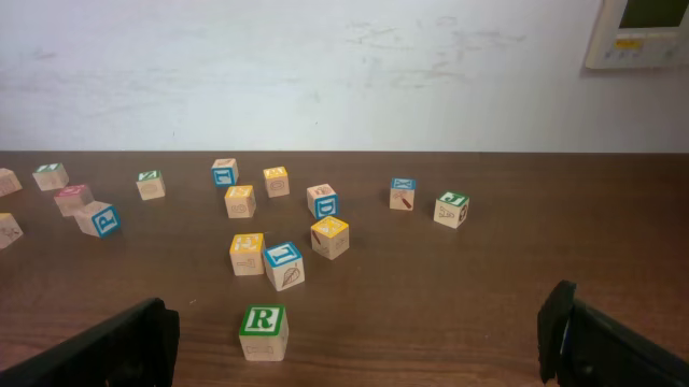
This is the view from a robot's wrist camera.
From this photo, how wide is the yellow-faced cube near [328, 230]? 40 mm.
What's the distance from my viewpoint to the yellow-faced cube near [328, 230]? 369 mm.
